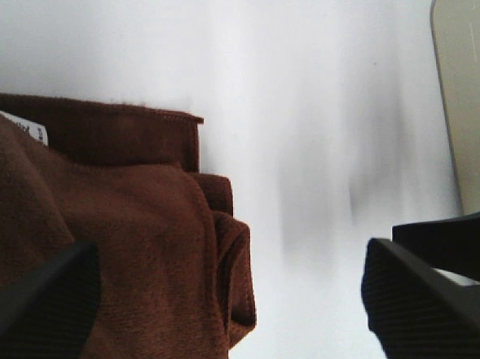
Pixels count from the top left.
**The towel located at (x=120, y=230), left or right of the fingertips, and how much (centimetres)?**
4.5 cm left.

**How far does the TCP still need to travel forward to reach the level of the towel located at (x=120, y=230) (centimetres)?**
4.3 cm.

